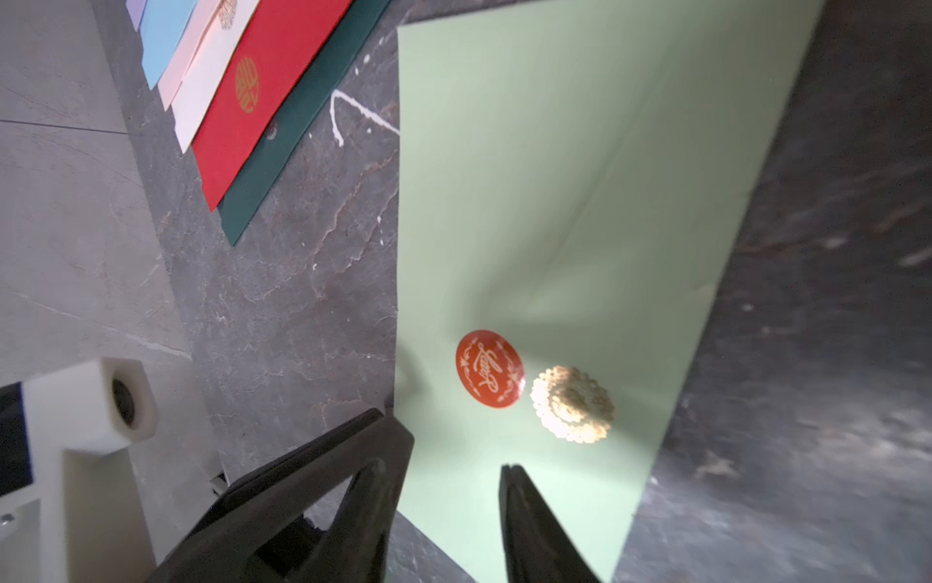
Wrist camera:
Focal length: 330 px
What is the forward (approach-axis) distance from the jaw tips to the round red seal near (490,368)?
~39mm
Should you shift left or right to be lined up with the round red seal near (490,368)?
right
